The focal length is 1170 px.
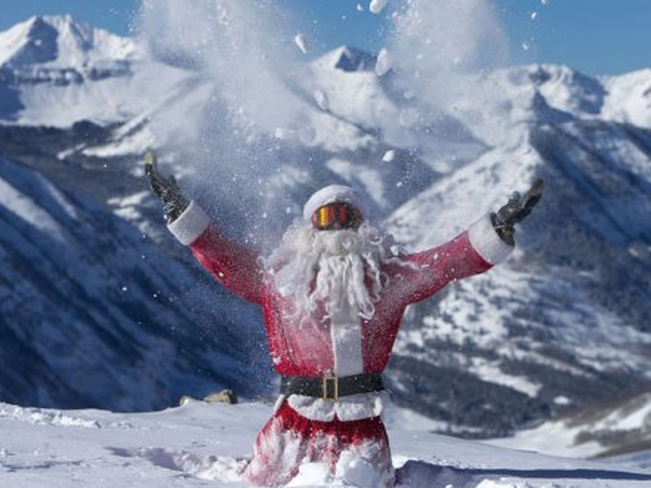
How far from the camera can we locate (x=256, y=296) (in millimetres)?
8749

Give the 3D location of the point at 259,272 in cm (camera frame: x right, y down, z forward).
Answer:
(-49, 22, 872)

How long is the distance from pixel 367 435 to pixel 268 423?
2.39ft

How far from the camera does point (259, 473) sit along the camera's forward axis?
26.9 feet

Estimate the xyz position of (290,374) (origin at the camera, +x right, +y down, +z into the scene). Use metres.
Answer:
(-0.25, 0.96, 8.54)

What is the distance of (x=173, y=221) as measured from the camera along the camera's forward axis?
8593 millimetres

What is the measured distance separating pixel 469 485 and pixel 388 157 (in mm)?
3603

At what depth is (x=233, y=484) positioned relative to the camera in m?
7.36

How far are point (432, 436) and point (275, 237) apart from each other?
391cm

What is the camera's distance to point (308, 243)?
8.65 meters

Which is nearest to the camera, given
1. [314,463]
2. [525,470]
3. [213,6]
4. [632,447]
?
[314,463]

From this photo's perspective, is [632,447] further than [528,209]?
Yes

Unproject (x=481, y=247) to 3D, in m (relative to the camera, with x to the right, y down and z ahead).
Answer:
(1.11, 0.03, 8.31)

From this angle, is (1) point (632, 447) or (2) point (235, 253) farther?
(1) point (632, 447)

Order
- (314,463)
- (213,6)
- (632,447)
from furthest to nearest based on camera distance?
(632,447), (213,6), (314,463)

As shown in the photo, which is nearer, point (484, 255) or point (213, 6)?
point (484, 255)

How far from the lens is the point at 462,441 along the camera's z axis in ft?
38.8

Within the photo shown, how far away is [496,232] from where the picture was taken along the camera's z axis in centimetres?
826

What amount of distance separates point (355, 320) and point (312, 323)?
31 cm

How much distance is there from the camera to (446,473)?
8695 mm

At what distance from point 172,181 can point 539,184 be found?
2.68 m

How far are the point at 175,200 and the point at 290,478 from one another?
2191mm

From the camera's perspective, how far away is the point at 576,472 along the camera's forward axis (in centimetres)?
940
